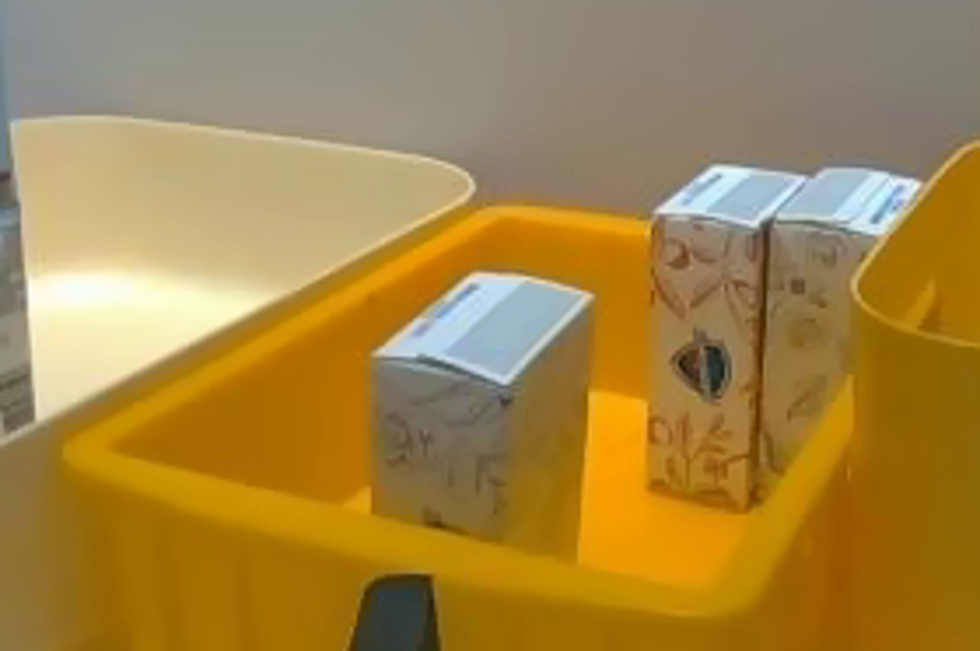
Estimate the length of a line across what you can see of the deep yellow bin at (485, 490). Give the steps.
Real size ≈ 18.6 cm
Endpoints: (156, 394), (838, 593)
Size in pixels = √((838 - 156)² + (593 - 394)²) = 710 px
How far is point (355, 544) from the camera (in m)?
0.30
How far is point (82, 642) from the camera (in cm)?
36.7
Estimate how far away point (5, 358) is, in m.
0.38
